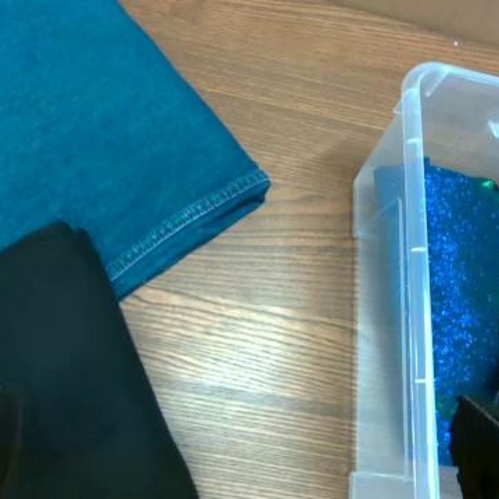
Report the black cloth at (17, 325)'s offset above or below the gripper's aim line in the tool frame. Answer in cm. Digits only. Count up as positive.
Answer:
-9.4
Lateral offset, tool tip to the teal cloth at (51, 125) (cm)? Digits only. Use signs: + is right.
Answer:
-14.5
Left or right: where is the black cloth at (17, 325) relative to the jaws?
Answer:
left
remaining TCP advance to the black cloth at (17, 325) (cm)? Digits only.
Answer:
16.1
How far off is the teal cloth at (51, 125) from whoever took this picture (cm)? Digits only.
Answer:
35.7
